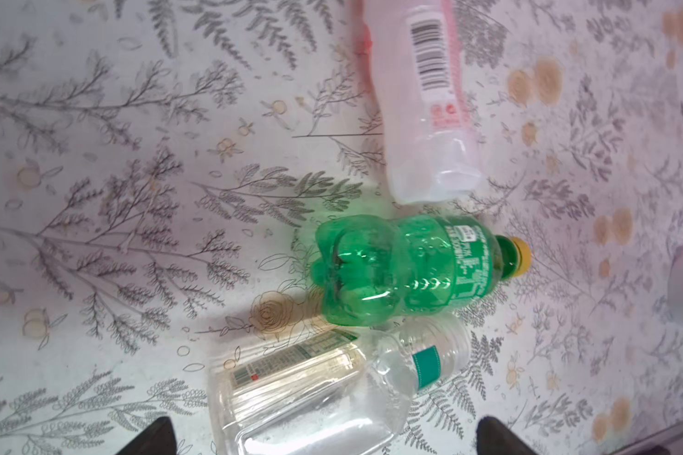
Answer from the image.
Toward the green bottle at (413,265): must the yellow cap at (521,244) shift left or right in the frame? Left.
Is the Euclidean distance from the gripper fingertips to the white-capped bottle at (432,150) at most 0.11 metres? No.
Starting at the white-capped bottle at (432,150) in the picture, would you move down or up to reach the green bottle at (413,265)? Down.
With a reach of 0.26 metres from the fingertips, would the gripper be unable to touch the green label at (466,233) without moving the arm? No.
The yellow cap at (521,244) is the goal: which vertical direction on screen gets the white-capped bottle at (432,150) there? Down.
